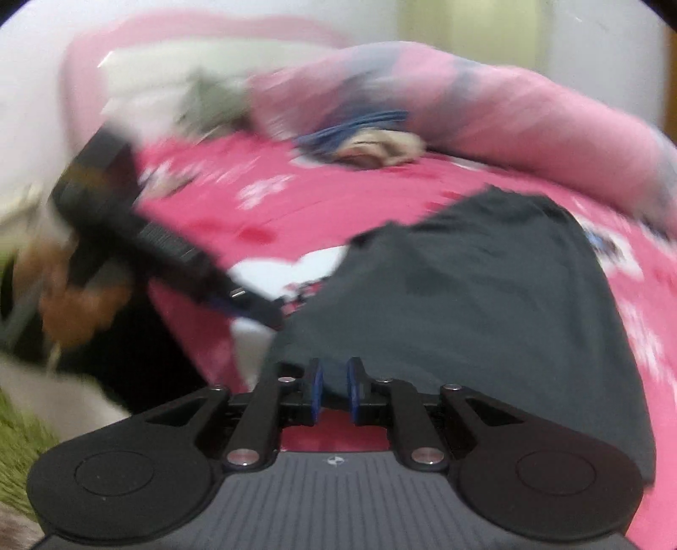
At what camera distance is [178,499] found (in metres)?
0.039

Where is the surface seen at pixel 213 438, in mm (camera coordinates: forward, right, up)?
(67, -30, -37)

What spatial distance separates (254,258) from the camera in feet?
1.082

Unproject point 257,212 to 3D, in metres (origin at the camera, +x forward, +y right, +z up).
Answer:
(0.434, -0.112, 0.111)

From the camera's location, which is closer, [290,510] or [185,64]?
[290,510]

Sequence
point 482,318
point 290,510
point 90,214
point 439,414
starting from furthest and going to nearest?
1. point 482,318
2. point 90,214
3. point 439,414
4. point 290,510

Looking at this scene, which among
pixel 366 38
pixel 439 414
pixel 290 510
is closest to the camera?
pixel 290 510

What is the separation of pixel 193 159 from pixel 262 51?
789mm

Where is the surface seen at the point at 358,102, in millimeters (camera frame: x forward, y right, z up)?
(724, 59, 491)

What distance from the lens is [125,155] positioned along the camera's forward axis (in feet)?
0.562

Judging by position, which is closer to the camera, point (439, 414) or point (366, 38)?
point (439, 414)

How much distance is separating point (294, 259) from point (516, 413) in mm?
286

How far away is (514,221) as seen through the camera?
1.363 feet

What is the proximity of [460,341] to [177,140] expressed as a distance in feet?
3.549

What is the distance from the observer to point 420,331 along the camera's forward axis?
248mm

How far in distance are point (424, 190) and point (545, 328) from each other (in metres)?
0.389

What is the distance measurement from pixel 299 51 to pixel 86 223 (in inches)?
60.30

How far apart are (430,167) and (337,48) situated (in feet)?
4.146

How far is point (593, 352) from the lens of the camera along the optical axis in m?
0.215

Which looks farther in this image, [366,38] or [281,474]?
[366,38]

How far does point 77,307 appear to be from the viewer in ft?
0.525

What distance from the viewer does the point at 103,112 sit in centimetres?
70.5

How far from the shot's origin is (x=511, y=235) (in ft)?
1.268
